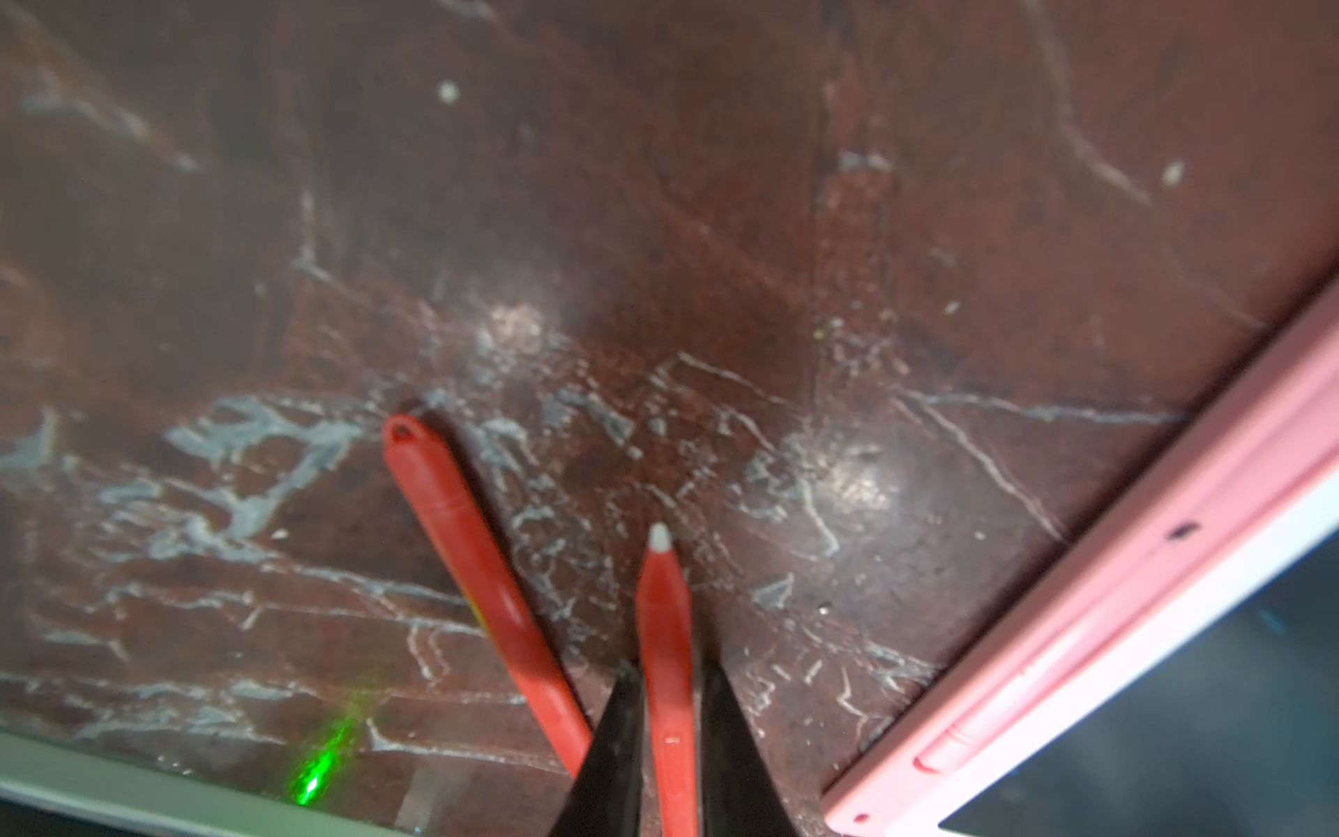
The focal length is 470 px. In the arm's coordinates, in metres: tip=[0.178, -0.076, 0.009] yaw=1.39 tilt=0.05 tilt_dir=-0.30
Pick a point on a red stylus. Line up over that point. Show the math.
Red stylus: at (434, 486)
Going straight down, the gripper lands at: (668, 682)
Error right in the picture ≈ -0.034 m
Error up in the picture ≈ 0.049 m
Picture right, in the arm's axes = (cos(yaw), sin(yaw)) = (cos(1.39), sin(1.39)) = (0.180, 0.984)
Picture up, in the arm's axes = (-sin(yaw), cos(yaw)) = (-0.984, 0.180)
Move = error right × picture right + error up × picture up = -0.034 × (0.180, 0.984) + 0.049 × (-0.984, 0.180) = (-0.054, -0.025) m
Goal = tip + move = (0.178, -0.076) + (-0.054, -0.025) = (0.124, -0.101) m
Distance to move = √((-0.054)² + (-0.025)²) = 0.060 m
Lined up already (within 0.02 m)? 0.060 ≥ 0.02, so no
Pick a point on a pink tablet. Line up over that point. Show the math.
Pink tablet: at (1141, 704)
Going straight down, the gripper lands at: (668, 682)
Error right in the picture ≈ 0.089 m
Error up in the picture ≈ 0.004 m
Picture right, in the arm's axes = (cos(yaw), sin(yaw)) = (cos(1.39), sin(1.39)) = (0.180, 0.984)
Picture up, in the arm's axes = (-sin(yaw), cos(yaw)) = (-0.984, 0.180)
Move = error right × picture right + error up × picture up = 0.089 × (0.180, 0.984) + 0.004 × (-0.984, 0.180) = (0.012, 0.088) m
Goal = tip + move = (0.178, -0.076) + (0.012, 0.088) = (0.190, 0.012) m
Distance to move = √(0.012² + 0.088²) = 0.089 m
Lined up already (within 0.02 m)? 0.089 ≥ 0.02, so no
